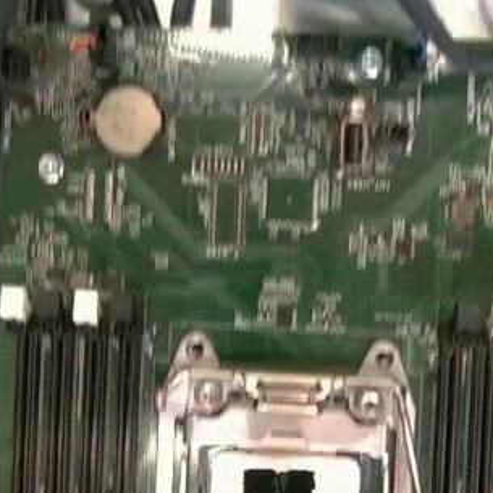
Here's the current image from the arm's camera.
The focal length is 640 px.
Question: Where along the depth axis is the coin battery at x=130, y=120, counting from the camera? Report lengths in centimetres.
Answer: 18.7 cm

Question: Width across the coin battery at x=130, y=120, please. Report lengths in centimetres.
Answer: 2.0 cm

